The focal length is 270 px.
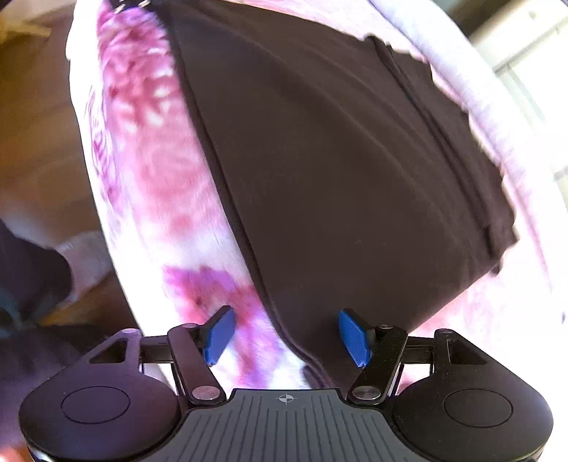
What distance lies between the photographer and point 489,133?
55.1 cm

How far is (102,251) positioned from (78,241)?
0.210ft

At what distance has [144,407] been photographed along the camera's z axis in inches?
1.71

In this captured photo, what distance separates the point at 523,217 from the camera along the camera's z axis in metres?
0.45

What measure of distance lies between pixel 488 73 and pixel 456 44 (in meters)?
0.14

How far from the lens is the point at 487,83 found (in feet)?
1.65

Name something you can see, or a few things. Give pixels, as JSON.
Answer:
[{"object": "blanket", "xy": [151, 159]}]

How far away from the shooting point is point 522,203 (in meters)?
0.49

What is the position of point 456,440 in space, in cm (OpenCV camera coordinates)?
(3.5, 4.1, 3.4)

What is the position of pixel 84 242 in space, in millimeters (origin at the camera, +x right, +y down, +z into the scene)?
(-431, 16, 476)

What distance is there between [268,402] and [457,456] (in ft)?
0.14

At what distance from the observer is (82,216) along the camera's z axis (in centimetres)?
54.4

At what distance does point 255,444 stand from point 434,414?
37 mm

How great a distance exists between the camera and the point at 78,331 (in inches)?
14.07

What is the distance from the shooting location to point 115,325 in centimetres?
47.5
